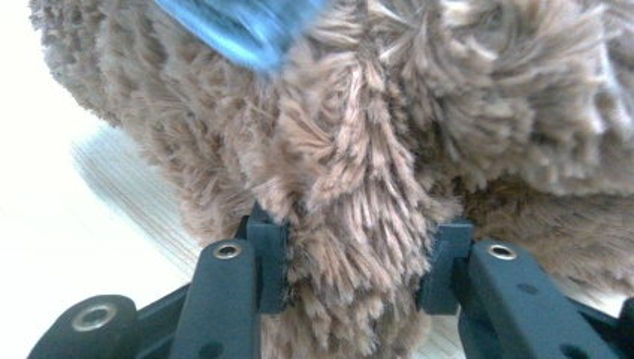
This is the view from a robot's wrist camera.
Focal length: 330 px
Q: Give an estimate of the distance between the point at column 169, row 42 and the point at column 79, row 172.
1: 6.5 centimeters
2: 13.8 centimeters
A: 2
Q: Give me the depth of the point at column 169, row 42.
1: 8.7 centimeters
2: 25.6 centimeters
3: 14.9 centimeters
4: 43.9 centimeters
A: 1
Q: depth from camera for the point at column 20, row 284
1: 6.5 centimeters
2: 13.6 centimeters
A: 2
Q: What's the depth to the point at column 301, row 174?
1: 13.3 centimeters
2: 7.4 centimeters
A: 2
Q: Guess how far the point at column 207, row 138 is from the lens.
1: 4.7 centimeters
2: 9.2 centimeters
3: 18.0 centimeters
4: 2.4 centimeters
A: 2
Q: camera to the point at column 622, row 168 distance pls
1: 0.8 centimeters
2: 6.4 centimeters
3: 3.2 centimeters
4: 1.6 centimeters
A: 2
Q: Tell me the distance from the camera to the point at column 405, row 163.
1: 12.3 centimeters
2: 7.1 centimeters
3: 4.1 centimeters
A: 2
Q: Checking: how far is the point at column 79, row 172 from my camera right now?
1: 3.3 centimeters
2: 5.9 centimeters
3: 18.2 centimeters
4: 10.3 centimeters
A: 3
